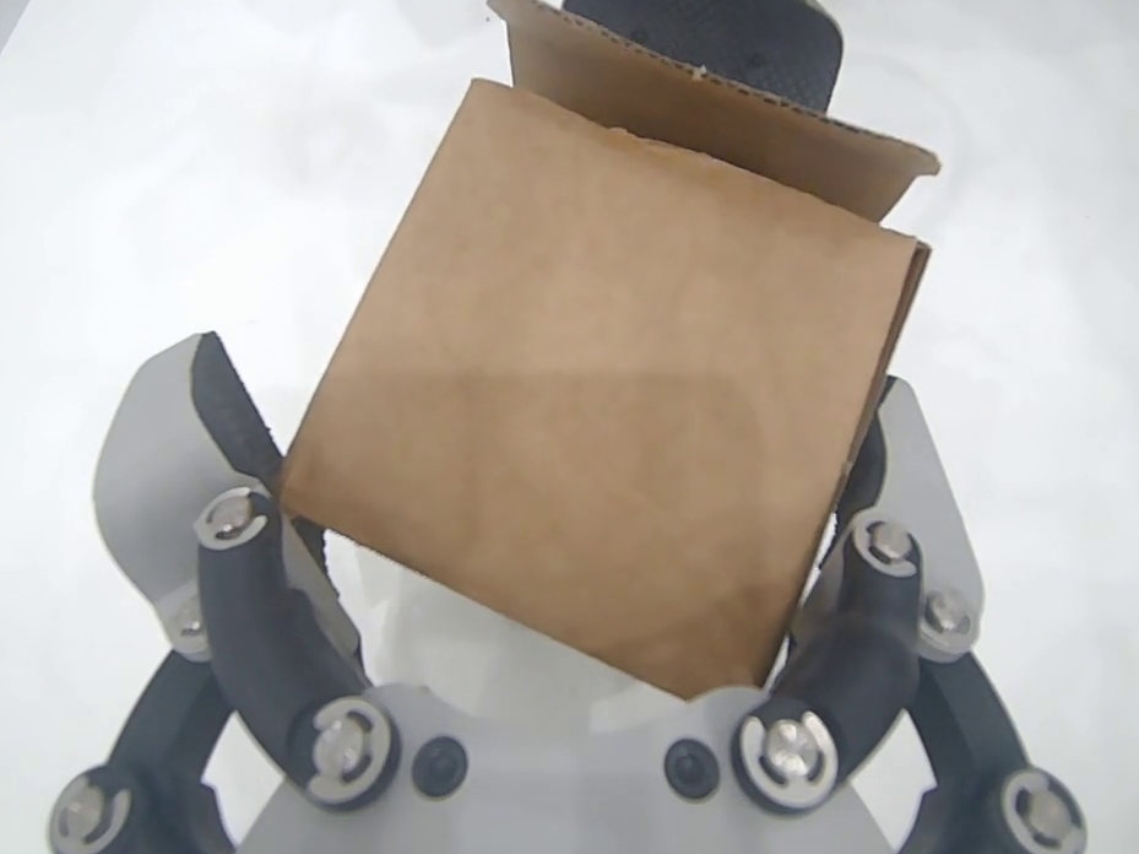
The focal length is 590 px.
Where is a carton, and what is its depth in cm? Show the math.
Position in the image: (608, 384)
Endpoints: (368, 287), (839, 485)
Size in pixels = sqrt((839 - 368)**2 + (485 - 287)**2) = 511 px
True size ~ 8.3 cm
Depth = focal length * true size / size in pixels = 590 * 8.3 / 511 = 9.6 cm
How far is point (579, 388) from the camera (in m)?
0.094
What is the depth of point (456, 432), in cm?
9.1
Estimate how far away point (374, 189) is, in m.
0.197
